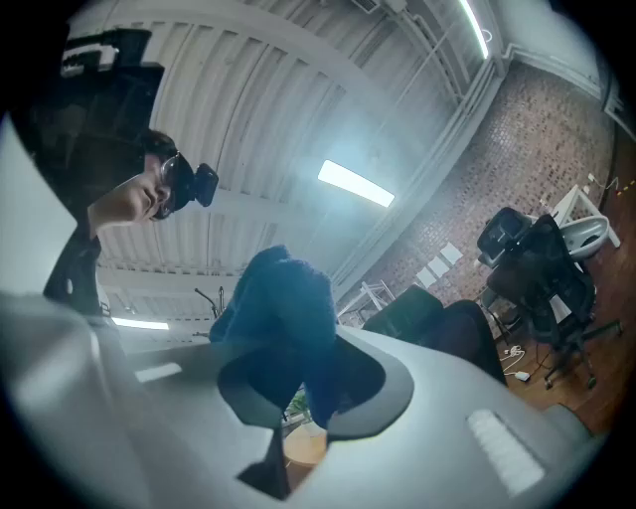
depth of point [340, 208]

2.32 m

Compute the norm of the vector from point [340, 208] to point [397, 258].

1.38 m

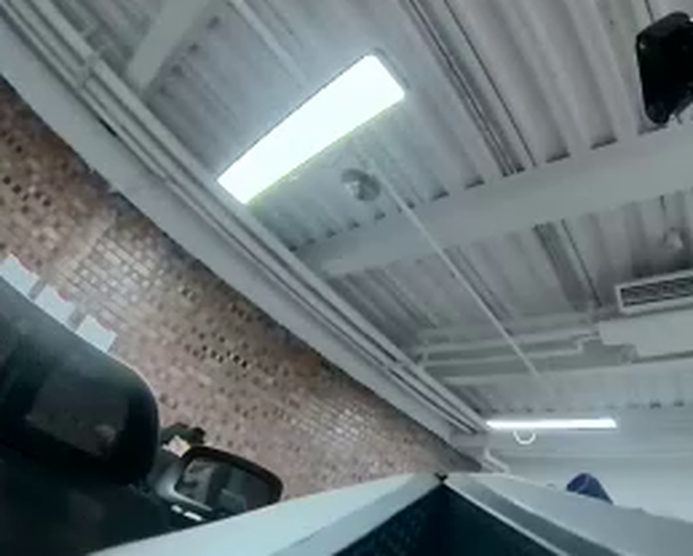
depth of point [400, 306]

3.27 m

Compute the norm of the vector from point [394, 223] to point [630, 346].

1.80 m

